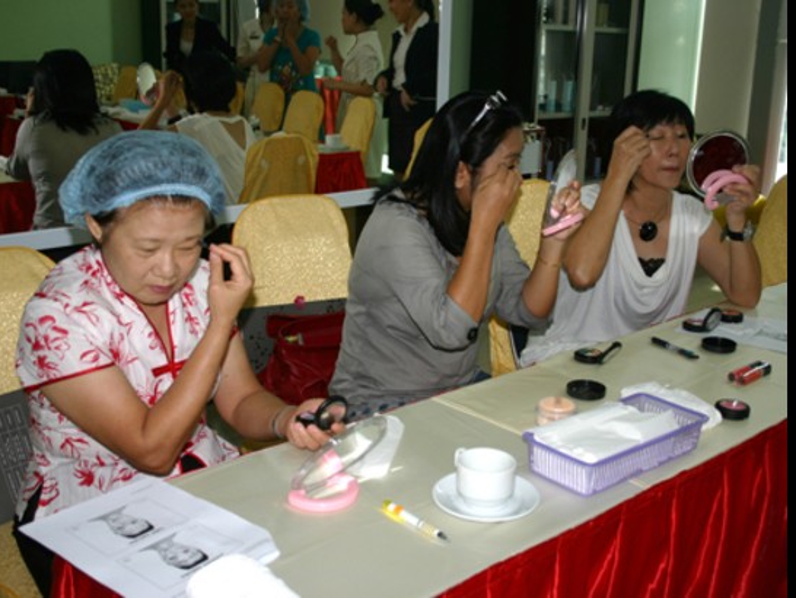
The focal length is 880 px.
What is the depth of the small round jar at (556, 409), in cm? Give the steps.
Edges: (536, 418), (576, 405)
True span parallel to the image plane: about 7.0 cm
Span in pixels = sqrt((576 - 536)^2 + (418 - 405)^2) = 42 px
Depth = focal length * true span / span in pixels = 880 * 7.0 / 42 = 146.7 cm
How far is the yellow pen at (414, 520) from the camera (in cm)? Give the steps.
Edges: (381, 504), (447, 539)
True span parallel to the image plane: about 9.5 cm
Span in pixels = sqrt((447 - 381)^2 + (539 - 504)^2) = 75 px
Depth = focal length * true span / span in pixels = 880 * 9.5 / 75 = 111.5 cm
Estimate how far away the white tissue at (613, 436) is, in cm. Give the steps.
Edges: (553, 449), (671, 410)
True span parallel to the image plane: about 18.3 cm
Span in pixels = sqrt((671 - 553)^2 + (449 - 410)^2) = 124 px
Depth = focal length * true span / span in pixels = 880 * 18.3 / 124 = 129.9 cm
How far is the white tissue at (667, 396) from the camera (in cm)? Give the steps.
Edges: (626, 386), (721, 422)
True span parallel to the image plane: about 17.1 cm
Span in pixels = sqrt((721 - 626)^2 + (422 - 386)^2) = 102 px
Depth = focal length * true span / span in pixels = 880 * 17.1 / 102 = 147.5 cm
